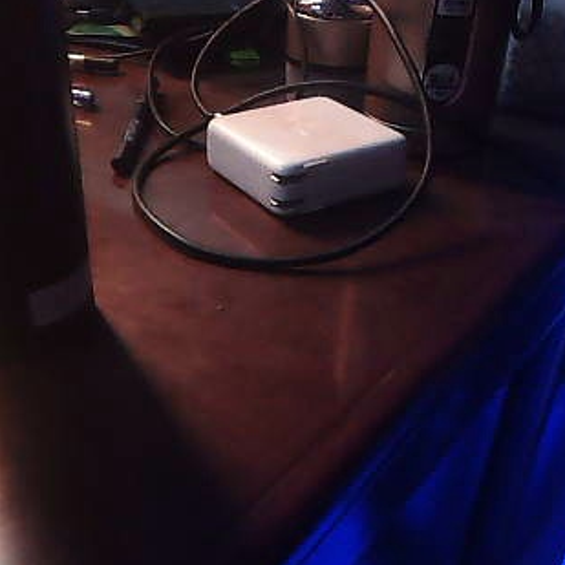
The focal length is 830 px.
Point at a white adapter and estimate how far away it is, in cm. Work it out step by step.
Pixel: (304, 156)
Edges: (218, 173), (400, 135)
Size in the image = √((400 - 218)² + (173 - 135)²) = 186 px
Actual size ≈ 9.6 cm
Depth = focal length × actual size / size in the image = 830 × 9.6 / 186 = 42.8 cm
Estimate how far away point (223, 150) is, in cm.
44.0
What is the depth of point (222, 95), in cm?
55.8
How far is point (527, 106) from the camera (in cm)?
53.1
